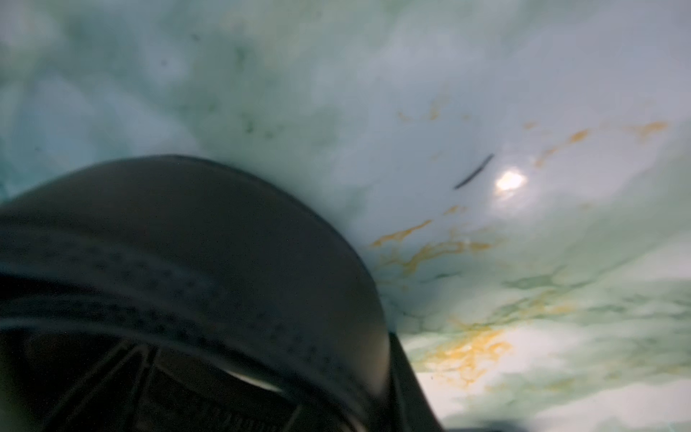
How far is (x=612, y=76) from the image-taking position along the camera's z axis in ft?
0.148

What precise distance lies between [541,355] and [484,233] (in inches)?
2.25

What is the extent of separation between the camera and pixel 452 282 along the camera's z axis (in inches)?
3.02

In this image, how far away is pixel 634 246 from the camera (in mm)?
61

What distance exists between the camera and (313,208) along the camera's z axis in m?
0.072

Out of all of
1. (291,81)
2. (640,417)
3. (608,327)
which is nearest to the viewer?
(291,81)

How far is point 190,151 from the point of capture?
69 millimetres

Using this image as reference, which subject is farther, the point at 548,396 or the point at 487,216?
the point at 548,396

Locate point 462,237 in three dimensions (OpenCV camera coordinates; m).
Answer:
(0.029, 0.007, 0.068)

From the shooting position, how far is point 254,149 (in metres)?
0.065

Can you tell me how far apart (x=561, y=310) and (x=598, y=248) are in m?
0.023

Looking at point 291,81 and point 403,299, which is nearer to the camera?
point 291,81

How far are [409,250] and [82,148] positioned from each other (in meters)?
0.106

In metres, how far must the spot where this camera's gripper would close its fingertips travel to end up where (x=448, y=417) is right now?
0.070

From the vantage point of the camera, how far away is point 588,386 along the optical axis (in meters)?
0.092

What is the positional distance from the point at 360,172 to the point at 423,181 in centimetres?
1.6

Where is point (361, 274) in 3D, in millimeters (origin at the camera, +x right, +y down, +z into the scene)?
(1, 18, 74)

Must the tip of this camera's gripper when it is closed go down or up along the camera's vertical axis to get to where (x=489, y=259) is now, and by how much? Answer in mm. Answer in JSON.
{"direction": "up", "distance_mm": 38}

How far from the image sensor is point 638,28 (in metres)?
0.041

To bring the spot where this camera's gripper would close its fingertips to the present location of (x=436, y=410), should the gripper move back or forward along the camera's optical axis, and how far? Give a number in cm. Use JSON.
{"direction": "forward", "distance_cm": 2.5}

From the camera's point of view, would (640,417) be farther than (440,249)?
Yes

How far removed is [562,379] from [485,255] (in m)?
0.067

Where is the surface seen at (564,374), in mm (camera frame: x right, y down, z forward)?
(77, 57, 90)

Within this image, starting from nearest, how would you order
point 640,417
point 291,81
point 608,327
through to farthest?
1. point 291,81
2. point 608,327
3. point 640,417

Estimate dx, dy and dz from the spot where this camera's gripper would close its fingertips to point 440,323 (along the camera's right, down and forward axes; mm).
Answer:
(29, -13, -8)

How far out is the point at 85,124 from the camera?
0.071 metres

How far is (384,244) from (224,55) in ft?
0.199
